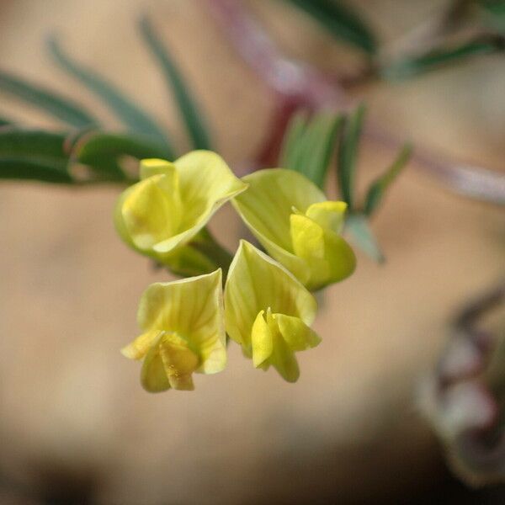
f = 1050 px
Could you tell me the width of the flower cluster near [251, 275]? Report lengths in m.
0.015m
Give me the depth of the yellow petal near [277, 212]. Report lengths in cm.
6.5cm
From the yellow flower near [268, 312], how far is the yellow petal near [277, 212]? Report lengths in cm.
0.7cm
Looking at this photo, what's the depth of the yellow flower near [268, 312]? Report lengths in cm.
6.1cm
